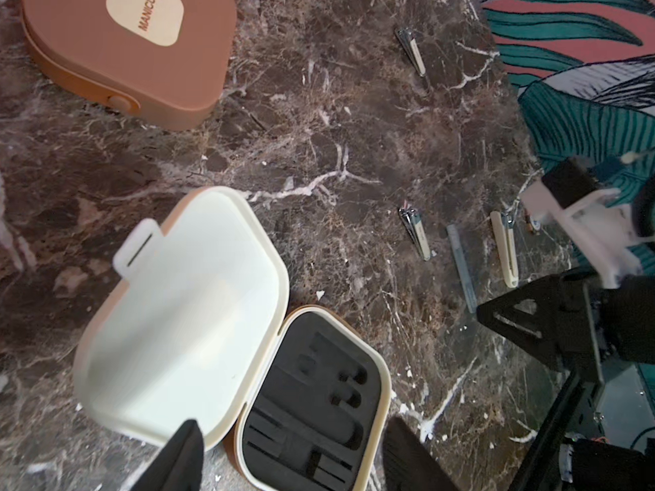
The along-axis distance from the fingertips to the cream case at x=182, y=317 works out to 63mm.
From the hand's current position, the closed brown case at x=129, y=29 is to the left.
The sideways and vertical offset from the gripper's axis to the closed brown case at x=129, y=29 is 91mm left and 103mm up.
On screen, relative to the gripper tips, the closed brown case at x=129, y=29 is higher.
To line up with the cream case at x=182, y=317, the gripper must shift left.
